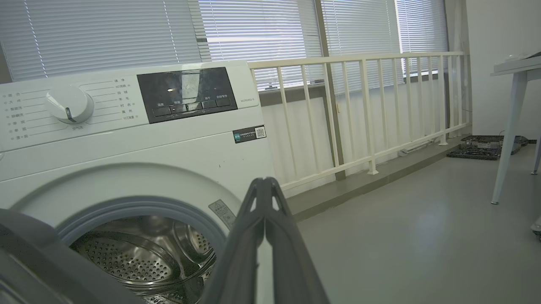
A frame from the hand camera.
Report the depth value at the low ledge at x=359, y=185. Use centimetres. Roughly is fine. Spell it out.
Answer:
one hundred fifty-three centimetres
Where along the depth axis is the white wall at x=494, y=25, counting from the camera? Use centimetres. Roughly is fine. Spell it out.
Answer:
one hundred eighty-three centimetres
What is the distance between the camera and the cream railing at x=367, y=106? Use centimetres. Roughly is fine. Spell it out.
Answer:
one hundred sixty centimetres
what depth is pixel x=249, y=107 at
Use centimetres. Roughly is fine. Spell it out.
Answer:
thirty-nine centimetres
Say whether pixel x=326, y=93 is located less than 400 centimetres from the camera that shot this. Write 1 for yes and 0 for no.
Answer:
1
how far away is the white wall at x=494, y=25 from pixel x=326, y=93
Use centimetres. Roughly is fine. Spell it out.
Answer:
one hundred ninety-four centimetres
Along the viewing direction, how far away is pixel x=78, y=45? Use centimetres. Roughly is fine. Spell it out.
Answer:
ninety-six centimetres
